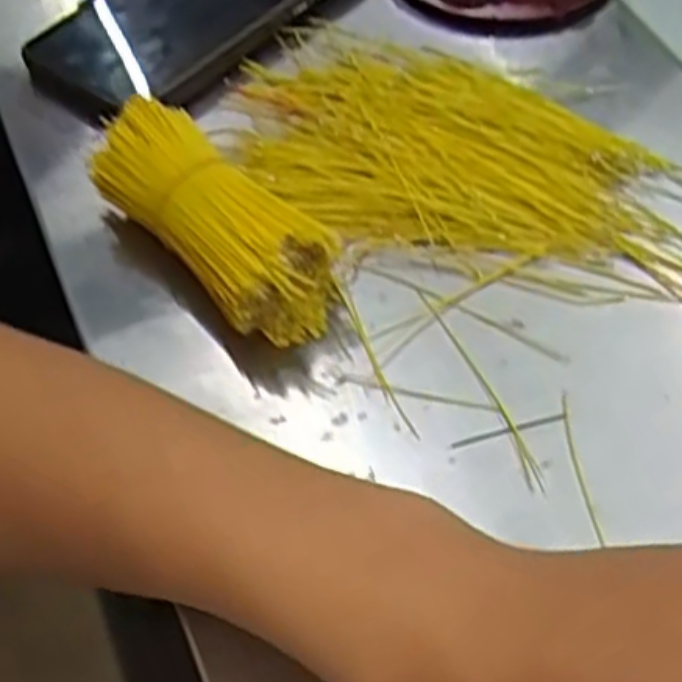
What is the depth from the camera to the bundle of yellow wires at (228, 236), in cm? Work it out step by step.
Opposite edges: (104, 131), (329, 319)
True span parallel to the image plane ~ 10.9 cm
Apparent span = sqrt((329 - 104)**2 + (319 - 131)**2) = 293 px
Focal length ~ 940 px
Depth = focal length * true span / apparent span = 940 * 10.9 / 293 = 35.0 cm
